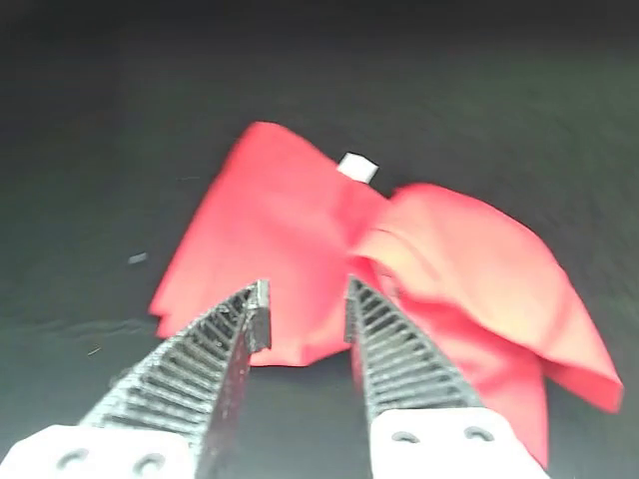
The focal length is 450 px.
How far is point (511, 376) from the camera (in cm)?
28.5
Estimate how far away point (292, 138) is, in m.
0.357
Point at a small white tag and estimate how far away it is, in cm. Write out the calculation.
Pixel: (357, 167)
Endpoints: (341, 159), (373, 175)
Span in pixels = sqrt((373 - 341)**2 + (175 - 159)**2) = 36 px
Actual span ~ 2.7 cm
Distance from the camera = focal length * actual span / span in pixels = 450 * 2.7 / 36 = 33.8 cm
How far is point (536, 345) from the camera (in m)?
0.271
